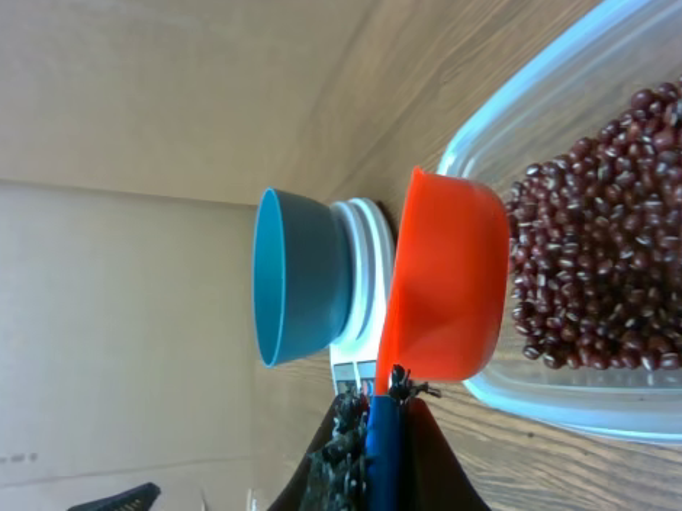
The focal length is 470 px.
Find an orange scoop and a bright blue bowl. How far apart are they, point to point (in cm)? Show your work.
Orange scoop: pixel (452, 248), depth ≈ 12.6 cm
Bright blue bowl: pixel (301, 276), depth ≈ 37.6 cm
Difference in the image plane ≈ 9.3 cm
Depth difference = 37.6 − 12.6 = 25.0 cm
Distance = √(difference in the image plane² + depth difference²) = √(9.3² + 25.0²) = 26.7 cm
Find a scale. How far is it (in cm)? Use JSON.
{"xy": [359, 215], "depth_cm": 43.3}
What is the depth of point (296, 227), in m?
0.39
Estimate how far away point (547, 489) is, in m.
0.25
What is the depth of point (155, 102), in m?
0.68
